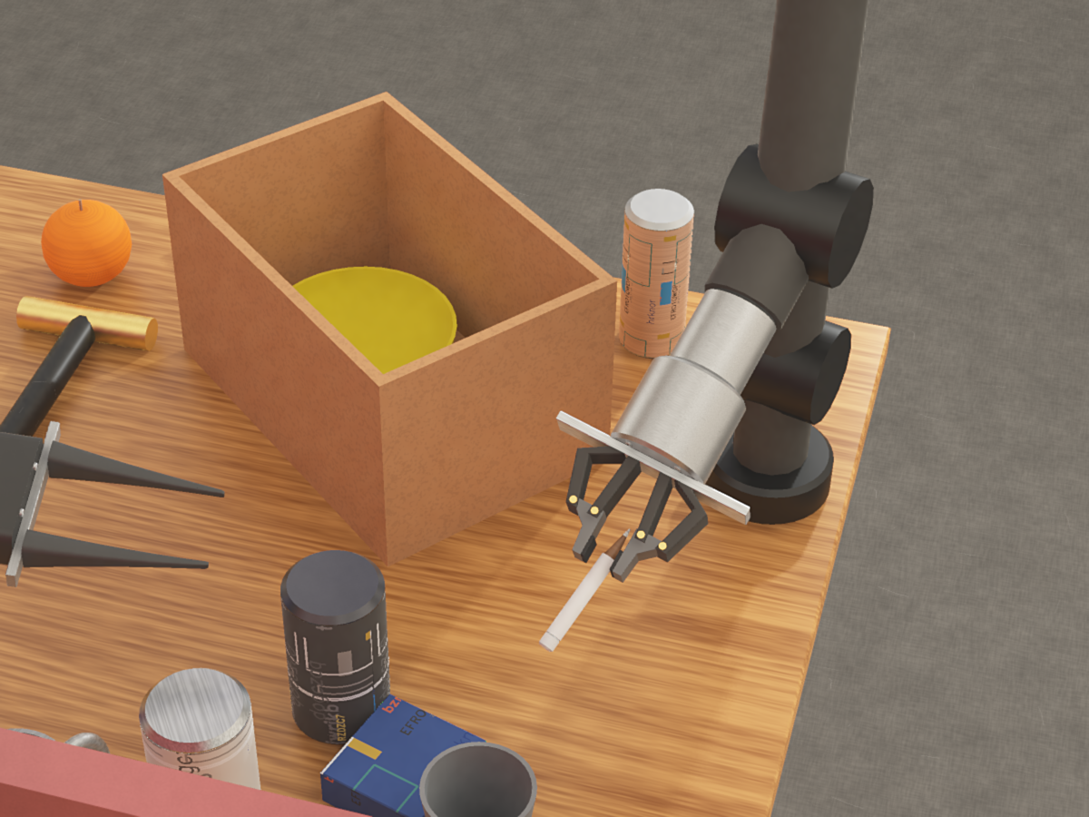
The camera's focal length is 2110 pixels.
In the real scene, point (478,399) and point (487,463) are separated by 6 cm, point to point.
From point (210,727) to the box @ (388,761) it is 15 cm.
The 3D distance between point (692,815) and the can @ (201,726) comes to 32 cm.
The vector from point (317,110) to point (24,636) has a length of 231 cm.
